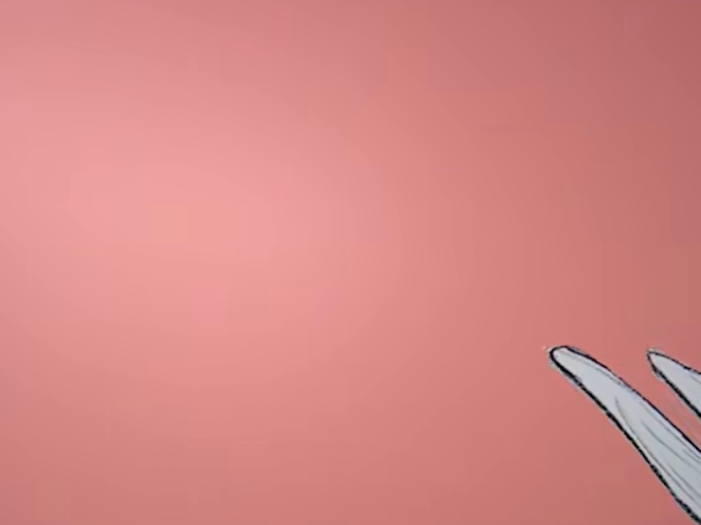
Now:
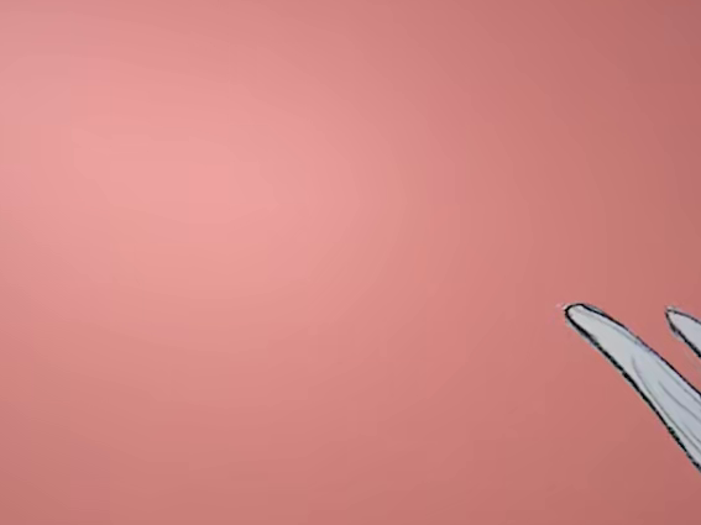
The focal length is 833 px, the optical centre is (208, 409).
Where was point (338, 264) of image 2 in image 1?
[330, 309]
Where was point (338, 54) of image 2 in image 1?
[329, 110]
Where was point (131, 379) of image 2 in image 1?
[131, 420]
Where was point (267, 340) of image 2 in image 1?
[262, 382]
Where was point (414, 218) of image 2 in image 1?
[404, 264]
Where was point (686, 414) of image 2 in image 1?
[669, 452]
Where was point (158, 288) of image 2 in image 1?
[157, 332]
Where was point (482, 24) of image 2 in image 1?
[468, 80]
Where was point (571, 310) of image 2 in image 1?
[556, 352]
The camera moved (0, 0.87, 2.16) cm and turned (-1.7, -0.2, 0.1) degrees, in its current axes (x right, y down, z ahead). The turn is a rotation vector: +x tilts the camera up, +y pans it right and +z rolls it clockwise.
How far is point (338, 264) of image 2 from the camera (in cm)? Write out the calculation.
In image 1: (330, 309)
Lens distortion: small, but non-square pixels can throw off triangulation
Depth ≈ 62.5 cm
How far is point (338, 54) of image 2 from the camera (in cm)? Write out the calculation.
In image 1: (329, 110)
Lens distortion: small, but non-square pixels can throw off triangulation
Depth ≈ 61.1 cm
